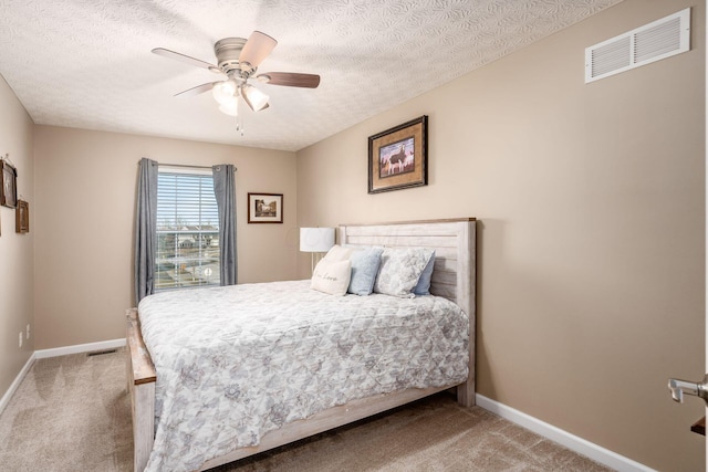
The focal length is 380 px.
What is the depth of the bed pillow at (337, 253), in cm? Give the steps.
Opposite edges: (321, 260), (353, 248)
True size ~ 30.4 cm
Size in pixels = sqrt((353 - 321)**2 + (260 - 248)**2) = 34 px
Distance = focal length * true size / size in pixels = 380 * 30.4 / 34 = 339.8 cm
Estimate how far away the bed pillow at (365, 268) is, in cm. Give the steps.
Opposite edges: (368, 247), (358, 295)
True size ~ 39.3 cm
Size in pixels = sqrt((368 - 358)**2 + (295 - 247)**2) = 49 px
Distance = focal length * true size / size in pixels = 380 * 39.3 / 49 = 304.8 cm
